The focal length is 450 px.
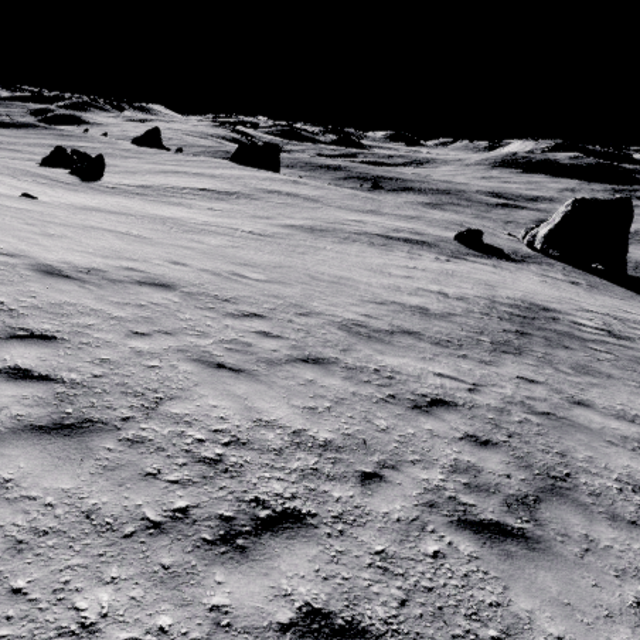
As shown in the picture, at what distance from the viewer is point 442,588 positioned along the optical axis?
375cm

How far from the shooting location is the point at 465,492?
530 cm

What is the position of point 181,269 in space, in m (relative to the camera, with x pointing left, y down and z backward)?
(3.50, -1.25, -11.79)

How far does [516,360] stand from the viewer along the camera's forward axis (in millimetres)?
11341

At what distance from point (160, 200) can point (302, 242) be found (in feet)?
50.3

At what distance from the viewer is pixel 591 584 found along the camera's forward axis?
4350 mm

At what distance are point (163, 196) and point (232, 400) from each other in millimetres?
34206

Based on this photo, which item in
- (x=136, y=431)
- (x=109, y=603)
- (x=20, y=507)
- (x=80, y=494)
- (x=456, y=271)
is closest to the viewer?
(x=109, y=603)

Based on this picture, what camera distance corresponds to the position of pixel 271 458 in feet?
15.9

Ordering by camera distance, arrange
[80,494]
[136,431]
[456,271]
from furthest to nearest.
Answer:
1. [456,271]
2. [136,431]
3. [80,494]

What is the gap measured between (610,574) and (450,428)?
2640mm

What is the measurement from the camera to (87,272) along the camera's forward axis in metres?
9.42

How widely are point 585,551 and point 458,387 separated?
12.5ft

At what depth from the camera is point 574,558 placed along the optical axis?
467 cm

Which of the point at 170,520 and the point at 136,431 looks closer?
the point at 170,520

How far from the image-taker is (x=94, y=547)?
3.24 meters

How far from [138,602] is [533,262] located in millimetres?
36754

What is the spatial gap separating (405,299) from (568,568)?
11.2 metres

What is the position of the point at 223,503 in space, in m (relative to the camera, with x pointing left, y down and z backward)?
(0.86, 1.64, -3.99)

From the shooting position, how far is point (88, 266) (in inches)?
388

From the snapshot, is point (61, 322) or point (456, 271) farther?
point (456, 271)

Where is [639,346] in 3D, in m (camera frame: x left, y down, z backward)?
(-11.87, 0.99, -16.35)

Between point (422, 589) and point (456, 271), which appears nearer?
point (422, 589)
